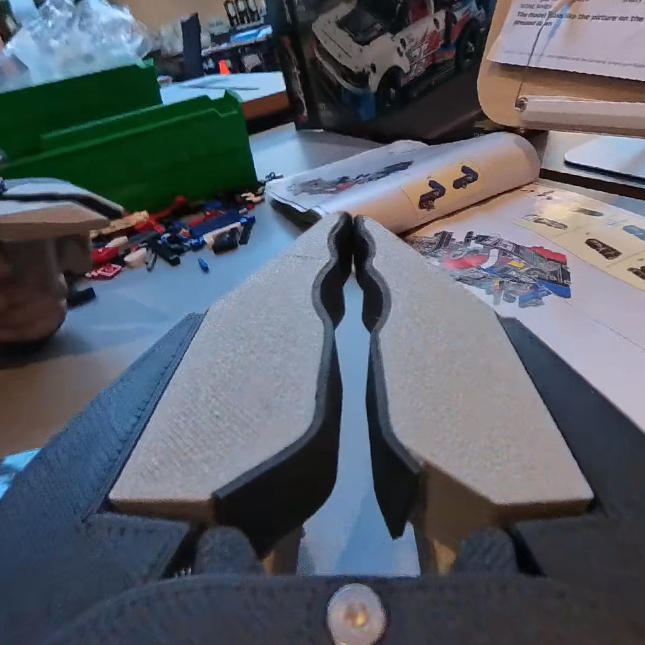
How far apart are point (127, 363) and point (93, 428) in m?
0.293

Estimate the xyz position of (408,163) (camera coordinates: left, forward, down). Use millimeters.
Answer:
(-80, 454, -150)

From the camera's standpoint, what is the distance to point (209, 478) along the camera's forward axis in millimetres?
71

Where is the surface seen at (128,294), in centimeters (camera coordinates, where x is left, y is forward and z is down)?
(16.7, 45.1, -2.8)

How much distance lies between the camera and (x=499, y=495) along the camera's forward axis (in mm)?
67

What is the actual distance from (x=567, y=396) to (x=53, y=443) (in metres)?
0.076

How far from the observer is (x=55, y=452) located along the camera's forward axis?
2.95 inches

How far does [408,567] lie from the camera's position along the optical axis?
0.615 ft

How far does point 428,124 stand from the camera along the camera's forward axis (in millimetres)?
620

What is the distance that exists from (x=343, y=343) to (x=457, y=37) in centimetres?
41.1

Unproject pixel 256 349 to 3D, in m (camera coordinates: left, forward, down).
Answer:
(0.011, 0.090, 0.004)

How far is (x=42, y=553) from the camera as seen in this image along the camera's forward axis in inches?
2.52

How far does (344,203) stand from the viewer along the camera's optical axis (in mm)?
398

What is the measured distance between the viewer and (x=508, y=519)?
0.213 feet

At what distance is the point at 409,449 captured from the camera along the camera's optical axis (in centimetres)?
7.3
